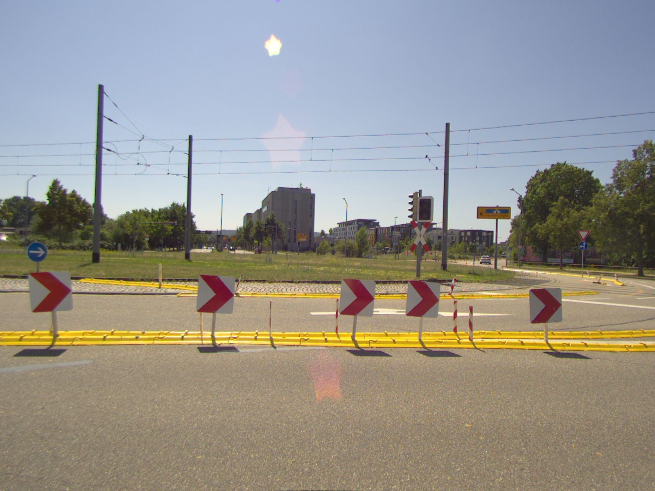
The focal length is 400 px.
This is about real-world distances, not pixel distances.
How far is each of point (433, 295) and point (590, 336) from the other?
2570 mm

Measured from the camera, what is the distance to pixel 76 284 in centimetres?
531

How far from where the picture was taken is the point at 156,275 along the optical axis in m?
11.7

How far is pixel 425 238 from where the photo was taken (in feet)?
53.8

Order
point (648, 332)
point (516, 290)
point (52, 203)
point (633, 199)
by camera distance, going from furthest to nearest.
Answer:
point (52, 203) → point (633, 199) → point (516, 290) → point (648, 332)

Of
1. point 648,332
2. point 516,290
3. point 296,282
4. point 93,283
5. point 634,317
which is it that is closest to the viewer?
point 93,283

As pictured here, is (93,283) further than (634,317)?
No

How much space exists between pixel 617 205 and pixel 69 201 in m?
69.6

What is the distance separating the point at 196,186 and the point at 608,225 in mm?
42422

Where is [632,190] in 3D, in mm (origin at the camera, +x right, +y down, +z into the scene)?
(31465, -5454, 42274)

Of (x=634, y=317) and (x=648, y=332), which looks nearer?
(x=648, y=332)

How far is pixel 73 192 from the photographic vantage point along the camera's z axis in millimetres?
59457

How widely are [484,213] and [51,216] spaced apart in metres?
59.6

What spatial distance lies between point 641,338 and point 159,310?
7857 mm

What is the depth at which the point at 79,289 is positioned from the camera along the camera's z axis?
5.33m

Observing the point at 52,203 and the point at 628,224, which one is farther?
the point at 52,203

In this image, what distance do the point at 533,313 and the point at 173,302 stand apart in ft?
24.5

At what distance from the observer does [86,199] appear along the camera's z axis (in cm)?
6214

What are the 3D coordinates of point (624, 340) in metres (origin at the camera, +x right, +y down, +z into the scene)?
(4.57, 1.41, 6.27)

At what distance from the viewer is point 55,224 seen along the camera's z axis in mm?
59006

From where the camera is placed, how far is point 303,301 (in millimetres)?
8708

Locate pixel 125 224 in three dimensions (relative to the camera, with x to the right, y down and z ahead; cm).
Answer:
(-4012, -404, 7913)

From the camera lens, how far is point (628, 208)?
42.5m
